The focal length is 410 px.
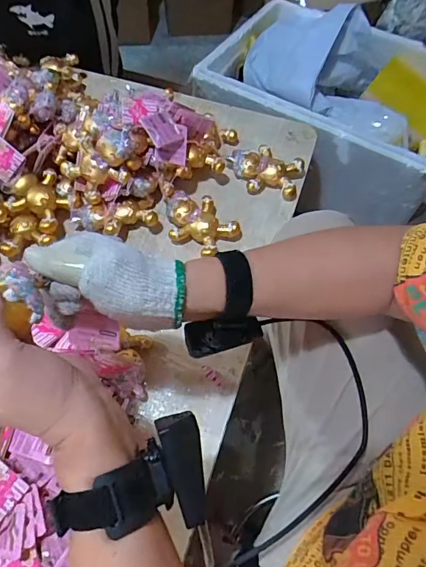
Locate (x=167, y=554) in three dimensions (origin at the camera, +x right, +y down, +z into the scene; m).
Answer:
(-0.028, 0.169, 0.267)

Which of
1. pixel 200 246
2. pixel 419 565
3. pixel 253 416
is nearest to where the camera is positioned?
pixel 419 565

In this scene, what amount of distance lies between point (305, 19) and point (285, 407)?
2.948 ft

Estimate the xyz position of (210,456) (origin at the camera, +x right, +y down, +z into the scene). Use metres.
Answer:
(-0.003, 0.190, 0.467)

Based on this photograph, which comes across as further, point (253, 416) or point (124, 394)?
point (253, 416)

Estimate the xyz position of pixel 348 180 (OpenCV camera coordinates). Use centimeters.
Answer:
(26.4, -20.1, 80.1)

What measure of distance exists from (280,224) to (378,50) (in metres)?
0.55

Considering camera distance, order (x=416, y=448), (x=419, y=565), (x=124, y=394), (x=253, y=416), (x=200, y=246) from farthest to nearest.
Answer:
(x=253, y=416), (x=200, y=246), (x=124, y=394), (x=416, y=448), (x=419, y=565)

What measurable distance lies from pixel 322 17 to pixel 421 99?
0.969 feet

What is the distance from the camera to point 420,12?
6.476ft

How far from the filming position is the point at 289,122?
0.73 m

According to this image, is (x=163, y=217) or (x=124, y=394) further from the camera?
(x=163, y=217)

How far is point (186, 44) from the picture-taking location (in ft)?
6.81

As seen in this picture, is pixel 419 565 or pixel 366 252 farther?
pixel 366 252

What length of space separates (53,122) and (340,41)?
66.1 centimetres

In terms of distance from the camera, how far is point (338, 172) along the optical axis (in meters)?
0.80

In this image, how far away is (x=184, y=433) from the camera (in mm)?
302

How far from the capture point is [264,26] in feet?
3.19

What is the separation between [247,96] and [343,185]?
25.6 cm

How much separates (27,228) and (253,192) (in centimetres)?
33.4

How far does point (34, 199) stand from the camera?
570mm

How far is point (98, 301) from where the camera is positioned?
30.2 cm

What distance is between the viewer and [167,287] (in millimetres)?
311
